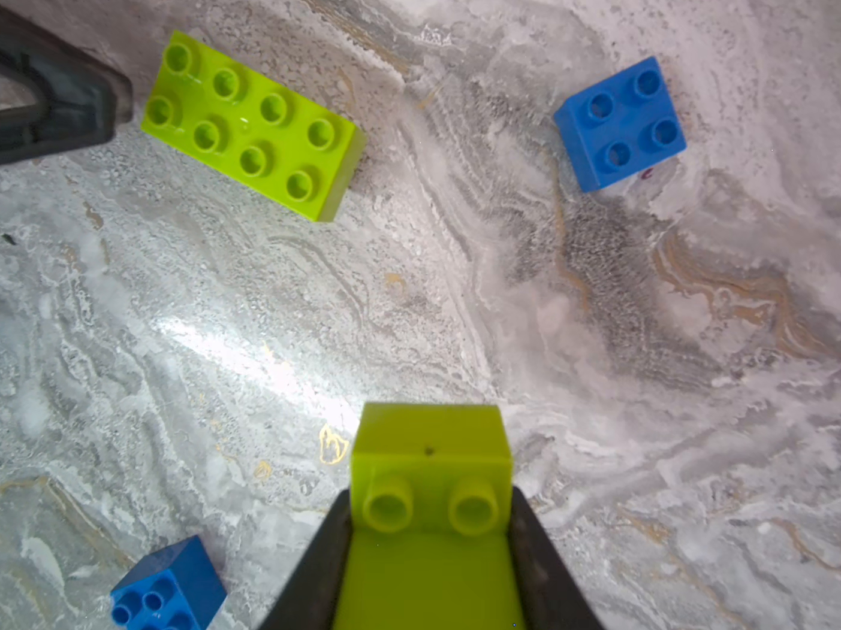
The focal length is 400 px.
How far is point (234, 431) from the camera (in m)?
0.182
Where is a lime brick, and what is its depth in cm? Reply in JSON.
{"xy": [429, 589], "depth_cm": 6.8}
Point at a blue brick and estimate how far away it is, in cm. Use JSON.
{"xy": [621, 130], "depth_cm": 13.9}
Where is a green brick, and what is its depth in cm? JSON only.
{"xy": [217, 112], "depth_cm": 12.8}
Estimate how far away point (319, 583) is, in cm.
6.4
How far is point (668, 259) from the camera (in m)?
0.161
